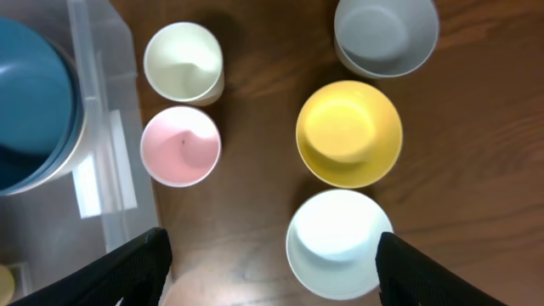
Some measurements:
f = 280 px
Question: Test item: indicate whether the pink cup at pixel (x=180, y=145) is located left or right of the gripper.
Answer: left

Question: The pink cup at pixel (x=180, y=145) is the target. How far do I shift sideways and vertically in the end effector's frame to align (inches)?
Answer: left by 4.4; down by 2.5

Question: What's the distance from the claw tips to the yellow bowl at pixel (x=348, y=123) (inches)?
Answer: 11.3

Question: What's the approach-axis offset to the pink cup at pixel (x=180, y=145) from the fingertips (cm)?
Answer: 24.4

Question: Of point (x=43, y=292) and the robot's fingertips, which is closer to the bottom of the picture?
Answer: point (x=43, y=292)

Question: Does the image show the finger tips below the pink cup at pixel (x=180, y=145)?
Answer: yes

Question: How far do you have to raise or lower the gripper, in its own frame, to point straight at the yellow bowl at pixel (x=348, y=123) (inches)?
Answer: down by 1.7

